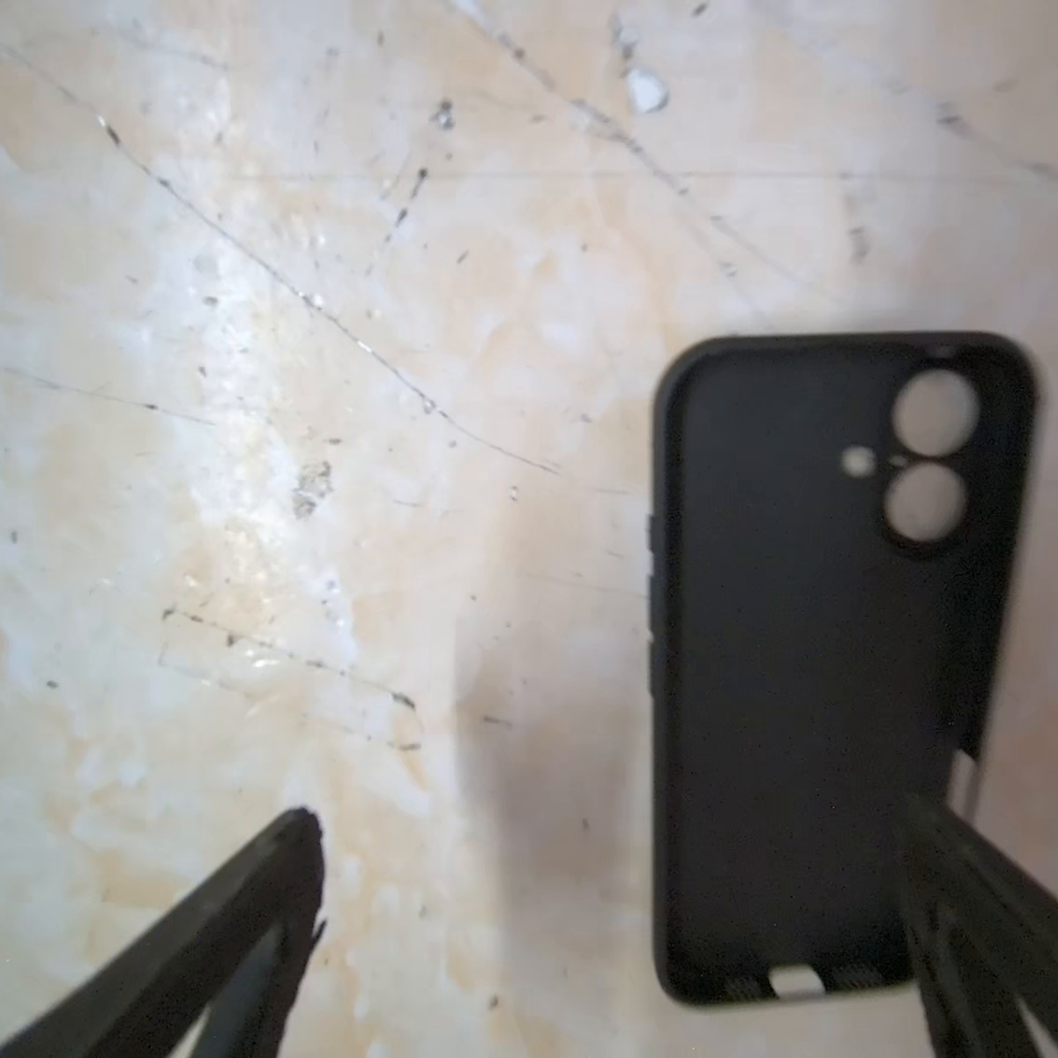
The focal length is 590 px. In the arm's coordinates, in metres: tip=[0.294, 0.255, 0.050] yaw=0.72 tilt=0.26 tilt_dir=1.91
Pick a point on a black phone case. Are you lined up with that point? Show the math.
Black phone case: pixel (823, 651)
Where the gripper would land: (584, 712)
Error right in the image ≈ 0.053 m
Error up in the image ≈ 0.013 m
Image right, in the arm's axes = (cos(yaw), sin(yaw)) = (cos(0.72), sin(0.72)) = (0.752, 0.659)
Image up, in the arm's axes = (-sin(yaw), cos(yaw)) = (-0.659, 0.752)
Move = error right × image right + error up × image up = 0.053 × (0.752, 0.659) + 0.013 × (-0.659, 0.752) = (0.031, 0.045) m
New position = tip + move = (0.294, 0.255) + (0.031, 0.045) = (0.325, 0.300) m
Distance to move = √(0.031² + 0.045²) = 0.055 m
Lined up (within 0.02 m)? 0.055 ≥ 0.02, so no
